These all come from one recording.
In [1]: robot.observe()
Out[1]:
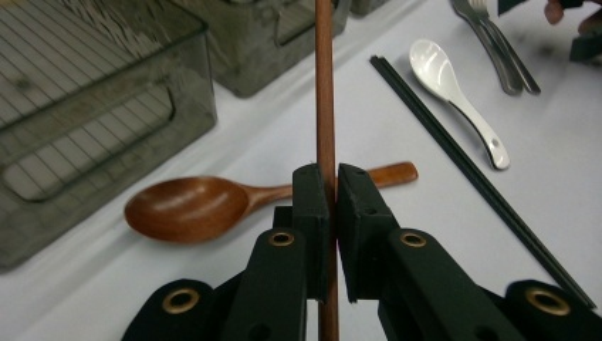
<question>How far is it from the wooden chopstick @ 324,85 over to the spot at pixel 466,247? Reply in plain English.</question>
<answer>A string stretched from the wooden chopstick @ 324,85 to the spot at pixel 466,247 would measure 14.9 centimeters.</answer>
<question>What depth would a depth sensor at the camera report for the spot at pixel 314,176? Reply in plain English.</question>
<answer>Seen from the camera, the spot at pixel 314,176 lies at a depth of 9.6 centimeters.</answer>
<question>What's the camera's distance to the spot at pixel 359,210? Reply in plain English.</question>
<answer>The z-distance from the camera to the spot at pixel 359,210 is 7.9 centimeters.</answer>
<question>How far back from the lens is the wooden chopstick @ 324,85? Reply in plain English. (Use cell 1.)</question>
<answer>The wooden chopstick @ 324,85 appears at a camera distance of 11.5 centimeters.</answer>
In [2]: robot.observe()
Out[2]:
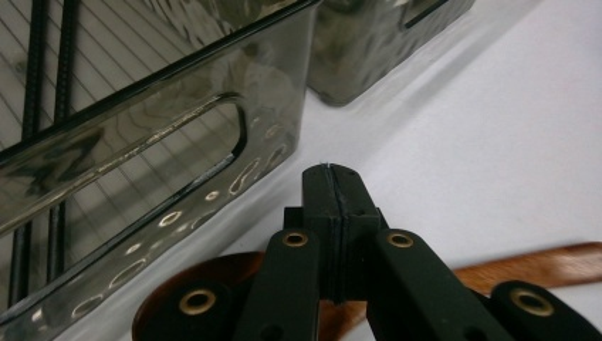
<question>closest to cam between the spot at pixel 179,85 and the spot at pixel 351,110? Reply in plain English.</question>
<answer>Between the spot at pixel 179,85 and the spot at pixel 351,110, the one closer to the camera is the spot at pixel 179,85.</answer>
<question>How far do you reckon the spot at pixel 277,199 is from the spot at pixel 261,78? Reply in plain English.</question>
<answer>The estimated distance from the spot at pixel 261,78 to the spot at pixel 277,199 is 6.1 centimeters.</answer>
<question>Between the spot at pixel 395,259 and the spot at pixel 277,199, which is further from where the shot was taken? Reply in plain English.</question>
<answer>When the spot at pixel 277,199 and the spot at pixel 395,259 are compared by camera distance, the farther is the spot at pixel 277,199.</answer>
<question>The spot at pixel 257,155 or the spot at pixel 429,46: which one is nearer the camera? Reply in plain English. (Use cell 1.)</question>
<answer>In the comparison between the spot at pixel 257,155 and the spot at pixel 429,46, the closer to the camera is the spot at pixel 257,155.</answer>
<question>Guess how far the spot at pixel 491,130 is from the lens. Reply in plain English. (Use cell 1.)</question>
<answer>The camera is separated from the spot at pixel 491,130 by 23.8 centimeters.</answer>
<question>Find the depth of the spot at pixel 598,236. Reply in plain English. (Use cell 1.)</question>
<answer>The photo places the spot at pixel 598,236 at a depth of 21.1 centimeters.</answer>
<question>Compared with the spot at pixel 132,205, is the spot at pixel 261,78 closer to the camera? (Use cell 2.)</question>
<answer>yes</answer>
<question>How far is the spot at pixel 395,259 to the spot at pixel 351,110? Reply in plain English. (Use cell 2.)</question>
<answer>The actual distance between the spot at pixel 395,259 and the spot at pixel 351,110 is close to 11.0 centimeters.</answer>
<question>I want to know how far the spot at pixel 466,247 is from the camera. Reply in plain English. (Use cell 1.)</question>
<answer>By my estimate, the spot at pixel 466,247 is 19.4 centimeters from the camera.</answer>
